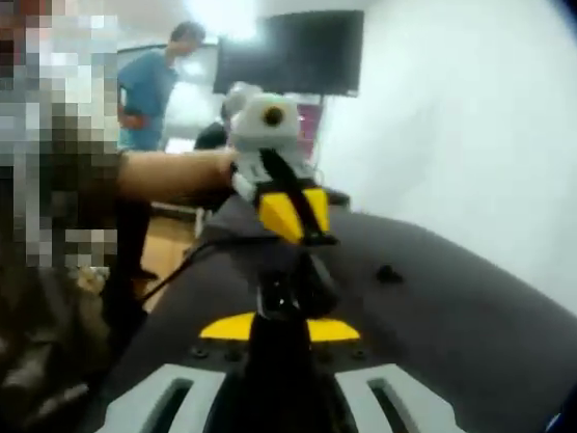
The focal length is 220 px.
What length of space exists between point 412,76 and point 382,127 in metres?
0.349

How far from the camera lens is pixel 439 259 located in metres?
0.361

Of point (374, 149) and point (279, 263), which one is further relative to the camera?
point (374, 149)

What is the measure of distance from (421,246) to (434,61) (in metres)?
0.817

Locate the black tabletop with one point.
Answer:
(467,328)

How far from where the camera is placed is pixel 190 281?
0.164m

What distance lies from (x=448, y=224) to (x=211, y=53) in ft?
9.128

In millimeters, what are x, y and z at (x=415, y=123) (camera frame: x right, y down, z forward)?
(569, -412, 796)

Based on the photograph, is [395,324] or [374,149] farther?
[374,149]

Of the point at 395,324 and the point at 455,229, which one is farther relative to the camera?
the point at 455,229

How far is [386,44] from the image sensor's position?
3.013ft

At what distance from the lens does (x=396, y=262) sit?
11.98 inches

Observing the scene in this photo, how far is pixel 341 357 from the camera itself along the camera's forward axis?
0.225 ft

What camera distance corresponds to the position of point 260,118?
0.725 ft

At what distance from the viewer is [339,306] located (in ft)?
0.558

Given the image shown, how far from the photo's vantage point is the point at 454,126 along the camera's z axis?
0.579 metres

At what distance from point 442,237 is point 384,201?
1.418 ft

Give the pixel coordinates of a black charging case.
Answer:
(296, 289)

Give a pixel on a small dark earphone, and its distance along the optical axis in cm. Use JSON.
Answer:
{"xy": [389, 274], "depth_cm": 24.7}

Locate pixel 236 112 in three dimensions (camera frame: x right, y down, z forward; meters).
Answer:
(-0.060, -0.120, 0.229)
